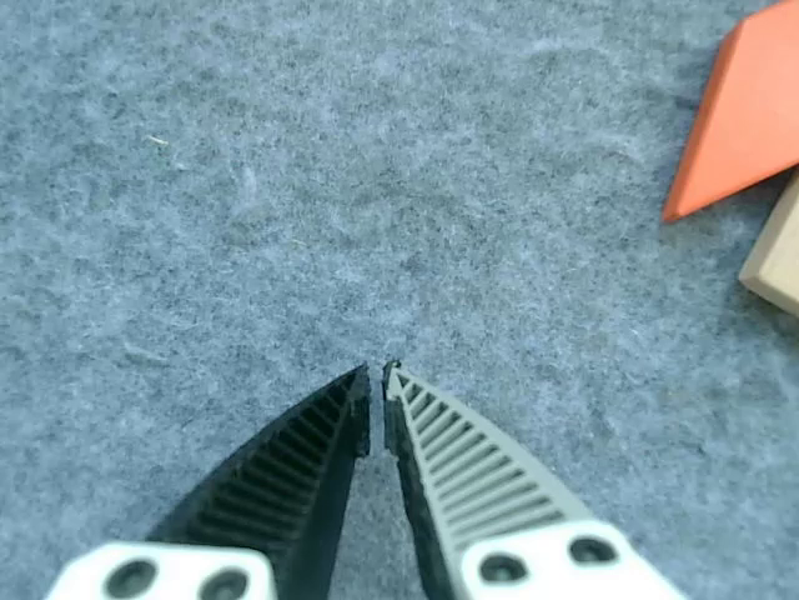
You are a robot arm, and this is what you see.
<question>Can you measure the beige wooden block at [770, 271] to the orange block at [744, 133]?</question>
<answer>3.2 centimetres.</answer>
